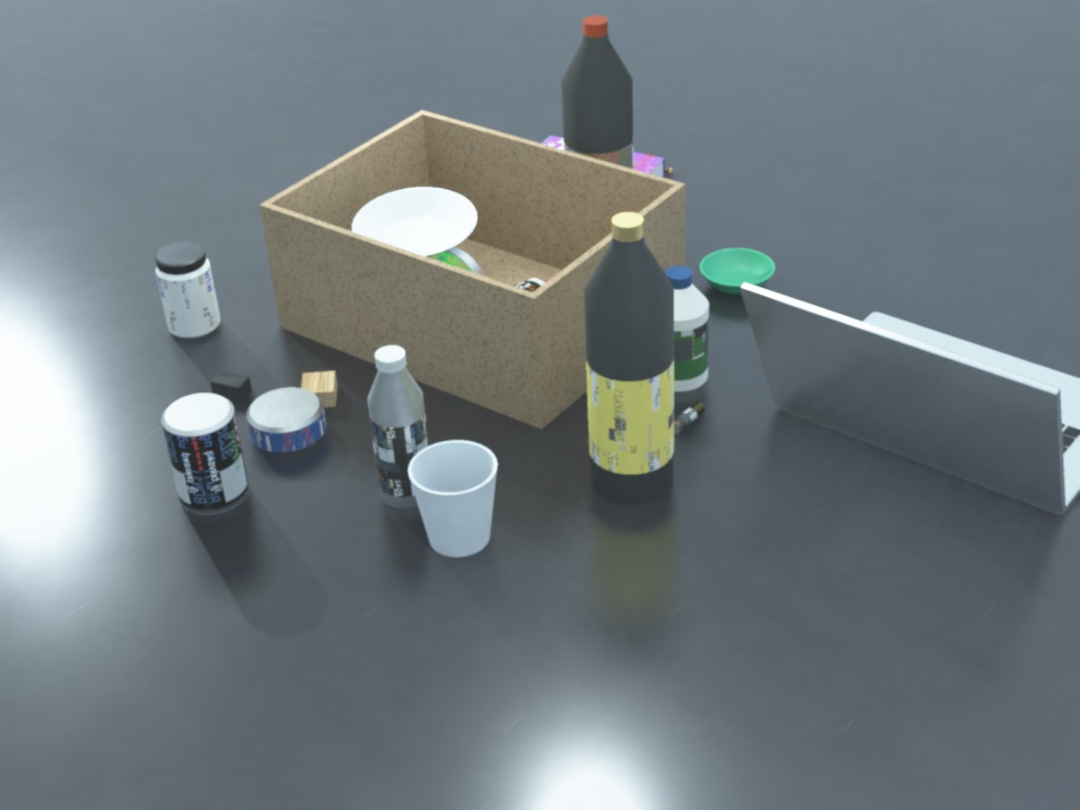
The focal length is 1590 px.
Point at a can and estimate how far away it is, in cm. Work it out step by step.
Position in the image: (205, 454)
Edges: (193, 394), (217, 513)
Size in the image = sqrt((217 - 193)**2 + (513 - 394)**2) = 121 px
True size ~ 12.7 cm
Distance from the camera = focal length * true size / size in the image = 1590 * 12.7 / 121 = 166.9 cm
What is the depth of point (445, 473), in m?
1.619
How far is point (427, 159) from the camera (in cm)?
209.3
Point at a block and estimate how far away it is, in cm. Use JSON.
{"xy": [321, 386], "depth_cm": 182.1}
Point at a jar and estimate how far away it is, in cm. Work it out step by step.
Position in the image: (187, 290)
Edges: (177, 242), (196, 338)
Size in the image = sqrt((196 - 177)**2 + (338 - 242)**2) = 98 px
True size ~ 11.9 cm
Distance from the camera = focal length * true size / size in the image = 1590 * 11.9 / 98 = 193.1 cm
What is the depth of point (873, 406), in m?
1.650
